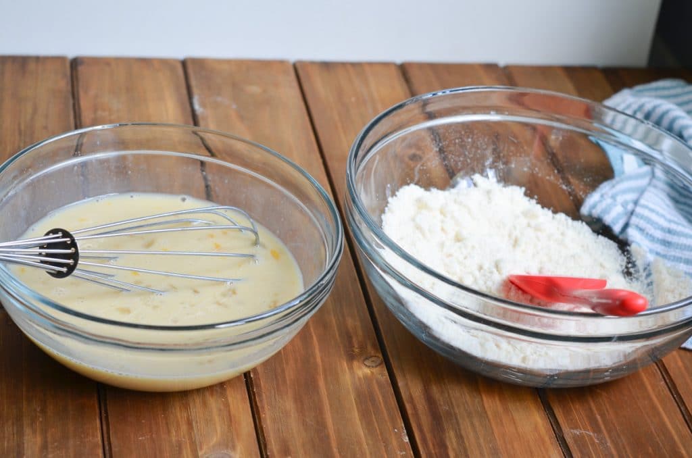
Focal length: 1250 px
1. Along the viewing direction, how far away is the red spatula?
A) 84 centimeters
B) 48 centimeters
A
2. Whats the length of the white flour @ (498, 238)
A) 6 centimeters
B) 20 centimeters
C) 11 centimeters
B
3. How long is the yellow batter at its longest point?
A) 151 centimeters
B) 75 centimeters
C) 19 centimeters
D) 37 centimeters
C
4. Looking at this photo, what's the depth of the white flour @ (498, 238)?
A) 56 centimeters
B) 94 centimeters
B
